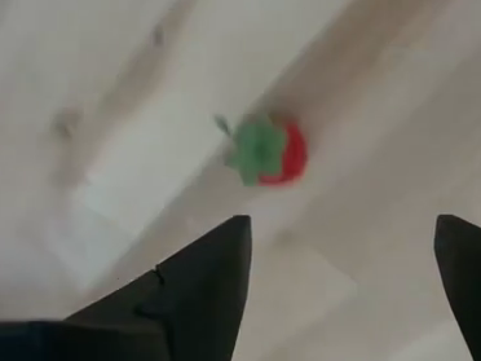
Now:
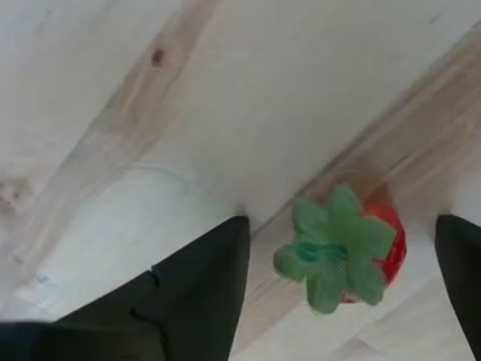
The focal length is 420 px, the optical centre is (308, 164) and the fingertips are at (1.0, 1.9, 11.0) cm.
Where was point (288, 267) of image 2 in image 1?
[231, 162]
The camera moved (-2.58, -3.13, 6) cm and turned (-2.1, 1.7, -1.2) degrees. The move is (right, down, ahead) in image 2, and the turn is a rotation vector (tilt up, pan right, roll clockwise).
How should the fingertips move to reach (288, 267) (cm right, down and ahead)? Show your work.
Same point in image 1: (231, 162)
Lens distortion: small
Corrected for the turn = (231, 162) rotated by (2.1, -1.7, 1.2) degrees = (218, 145)
Disparity in y = 145 - 267 = -122 px
Pixels from centre = 145 - 164 = -19 px
Depth = (focal length × move down - pixels from centre × move ahead) / disparity = (420 × (-3.13) - (-19) × 6) / (-122) = (-1314.6 - (-114)) / (-122) = -1200.6 / (-122) = 9.8 cm
Right of the camera = (x - centre x) × depth / focal length = (288 - 308) × 9.8 / 420 = -0.5 cm
Down from the camera = (y - centre y) × depth / focal length = (267 - 164) × 9.8 / 420 = 2.4 cm
From the fingertips = (right, down, depth) - fingertips = (-0.5, 2.4, 9.8) - (1.0, 1.9, 11.0) = (-1.5, 0.5, -1.2) cm
Would closing now pinch that exact spot? yes
